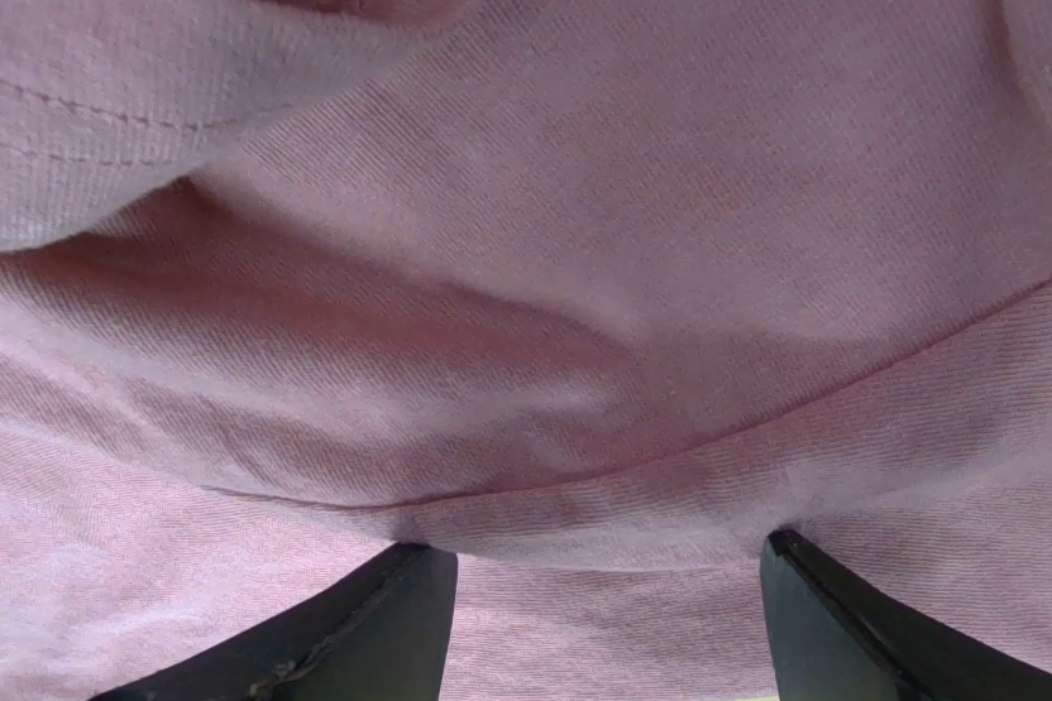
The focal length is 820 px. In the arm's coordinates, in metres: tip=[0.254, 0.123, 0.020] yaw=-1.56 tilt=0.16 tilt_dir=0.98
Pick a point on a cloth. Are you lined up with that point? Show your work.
Cloth: pixel (569, 286)
Spot straight below the gripper: (603, 543)
Gap right in the picture ≈ -0.003 m
Gap up in the picture ≈ 0.057 m
Picture right, in the arm's axes = (cos(yaw), sin(yaw)) = (cos(-1.56), sin(-1.56)) = (0.011, -1.000)
Picture up, in the arm's axes = (-sin(yaw), cos(yaw)) = (1.000, 0.011)
Move = gap right × picture right + gap up × picture up = -0.003 × (0.011, -1.000) + 0.057 × (1.000, 0.011) = (0.057, 0.004) m
Goal = tip + move = (0.254, 0.123) + (0.057, 0.004) = (0.311, 0.127) m
Length of the move = √(0.057² + 0.004²) = 0.057 m
Lined up (within 0.02 m)? 0.057 ≥ 0.02, so no
